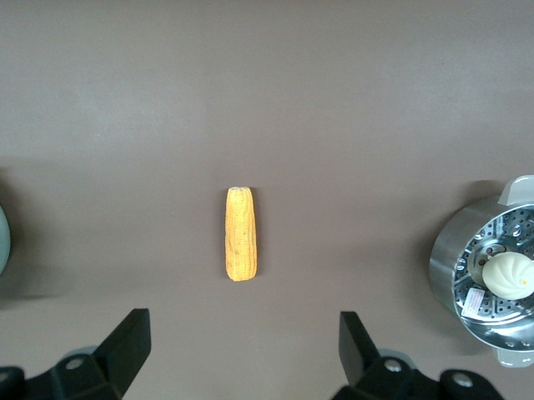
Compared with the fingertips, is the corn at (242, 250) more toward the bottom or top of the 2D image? top
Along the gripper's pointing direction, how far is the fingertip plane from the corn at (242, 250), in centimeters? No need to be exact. 35
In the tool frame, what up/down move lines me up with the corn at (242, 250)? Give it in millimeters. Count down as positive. 59
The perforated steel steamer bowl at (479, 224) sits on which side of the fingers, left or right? right
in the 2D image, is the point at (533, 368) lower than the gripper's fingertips yes
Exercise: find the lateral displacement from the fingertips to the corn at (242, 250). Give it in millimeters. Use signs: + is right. -28
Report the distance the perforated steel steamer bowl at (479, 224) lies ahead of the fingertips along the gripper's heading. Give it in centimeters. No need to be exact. 31
